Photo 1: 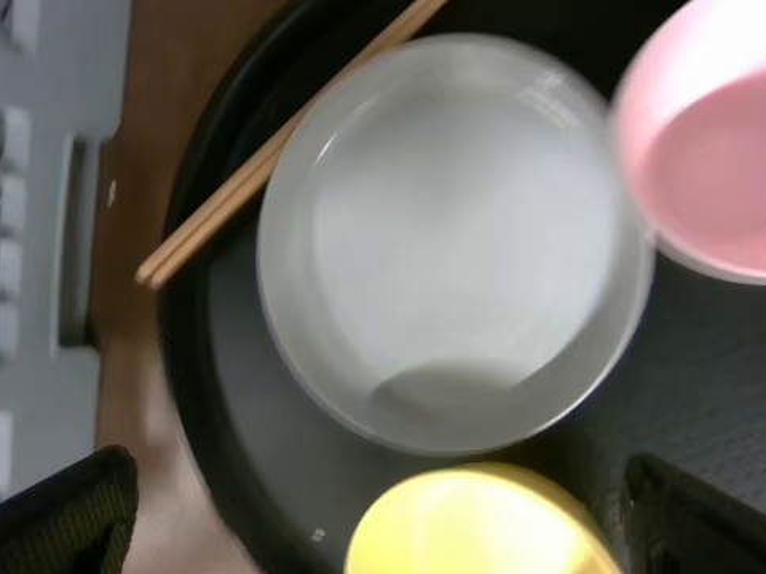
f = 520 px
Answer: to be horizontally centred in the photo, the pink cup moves left.
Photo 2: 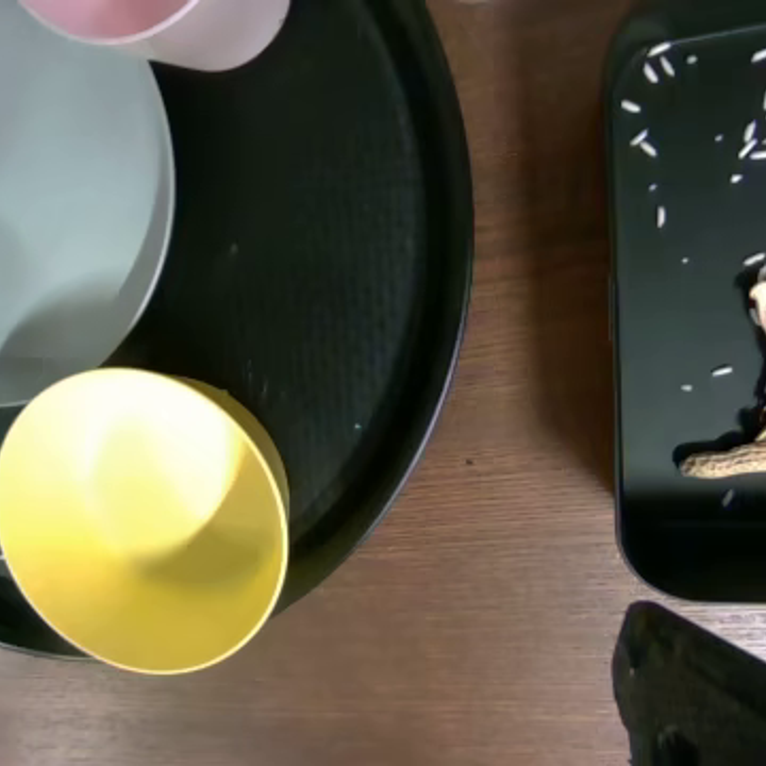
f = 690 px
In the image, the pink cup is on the left.
